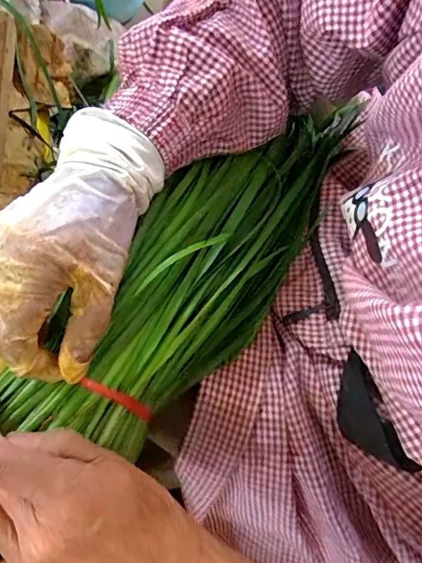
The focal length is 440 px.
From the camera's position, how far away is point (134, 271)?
25.7cm

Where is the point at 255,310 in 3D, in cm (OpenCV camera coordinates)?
(3.2, 2.1, 34.1)

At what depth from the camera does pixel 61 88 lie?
797 mm

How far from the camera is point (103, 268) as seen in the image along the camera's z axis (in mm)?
229

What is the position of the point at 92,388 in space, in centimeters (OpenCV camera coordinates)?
(-6.5, 5.7, 24.0)

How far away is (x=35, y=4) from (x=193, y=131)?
79.9 cm

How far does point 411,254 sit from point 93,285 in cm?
15.5

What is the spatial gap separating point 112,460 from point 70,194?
0.137 meters

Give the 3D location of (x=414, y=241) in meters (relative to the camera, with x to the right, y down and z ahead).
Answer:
(0.094, -0.020, 0.215)

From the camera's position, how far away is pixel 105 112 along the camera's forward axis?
0.806 feet

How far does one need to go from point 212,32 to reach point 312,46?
0.067 m

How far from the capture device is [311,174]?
33.7 cm

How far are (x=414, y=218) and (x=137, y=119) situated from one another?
155 millimetres

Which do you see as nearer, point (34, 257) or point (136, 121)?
point (34, 257)

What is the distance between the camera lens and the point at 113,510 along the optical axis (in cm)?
20.5

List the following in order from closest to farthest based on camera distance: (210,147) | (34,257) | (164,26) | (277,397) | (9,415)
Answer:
(34,257) → (9,415) → (164,26) → (210,147) → (277,397)

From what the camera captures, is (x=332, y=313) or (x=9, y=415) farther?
(x=332, y=313)

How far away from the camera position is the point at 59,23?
87.1 centimetres

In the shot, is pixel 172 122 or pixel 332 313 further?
pixel 332 313

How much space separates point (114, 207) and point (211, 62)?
0.109 m

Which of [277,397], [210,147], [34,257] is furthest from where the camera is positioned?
[277,397]

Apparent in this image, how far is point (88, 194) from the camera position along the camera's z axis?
0.225m

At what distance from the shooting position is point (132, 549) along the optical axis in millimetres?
210
